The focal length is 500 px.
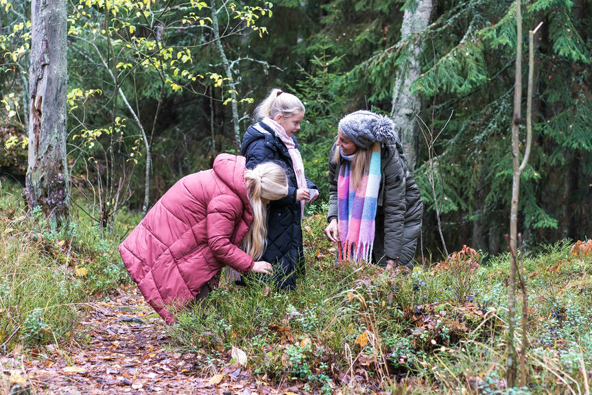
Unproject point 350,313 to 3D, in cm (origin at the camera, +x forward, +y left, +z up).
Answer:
(341, -37, -79)

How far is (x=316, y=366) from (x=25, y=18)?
966 cm

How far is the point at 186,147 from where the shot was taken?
40.7ft

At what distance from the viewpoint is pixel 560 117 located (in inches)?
309

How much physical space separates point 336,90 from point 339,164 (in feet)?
16.4

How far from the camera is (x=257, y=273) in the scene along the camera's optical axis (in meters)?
3.85

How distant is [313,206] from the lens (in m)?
6.78

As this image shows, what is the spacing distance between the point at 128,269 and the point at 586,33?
9109 mm

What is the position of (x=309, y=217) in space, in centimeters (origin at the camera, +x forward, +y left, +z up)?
(673, -18, -26)

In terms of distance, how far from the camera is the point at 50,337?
362 cm

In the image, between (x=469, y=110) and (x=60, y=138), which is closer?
(x=60, y=138)

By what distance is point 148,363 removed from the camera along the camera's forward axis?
11.6ft

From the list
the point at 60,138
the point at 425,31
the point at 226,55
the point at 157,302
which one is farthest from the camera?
the point at 226,55

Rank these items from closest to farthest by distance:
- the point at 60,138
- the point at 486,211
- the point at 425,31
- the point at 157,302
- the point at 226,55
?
1. the point at 157,302
2. the point at 60,138
3. the point at 425,31
4. the point at 486,211
5. the point at 226,55

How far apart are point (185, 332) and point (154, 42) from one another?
203 inches

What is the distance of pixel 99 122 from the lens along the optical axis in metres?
11.6

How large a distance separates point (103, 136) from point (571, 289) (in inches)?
402

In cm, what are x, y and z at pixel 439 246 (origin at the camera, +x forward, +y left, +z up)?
(1136, -325, -111)

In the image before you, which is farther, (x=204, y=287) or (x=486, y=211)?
(x=486, y=211)

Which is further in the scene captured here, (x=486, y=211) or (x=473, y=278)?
(x=486, y=211)

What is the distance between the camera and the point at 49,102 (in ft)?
18.9

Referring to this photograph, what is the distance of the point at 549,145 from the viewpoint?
9.17 meters

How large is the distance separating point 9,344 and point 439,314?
2.93m
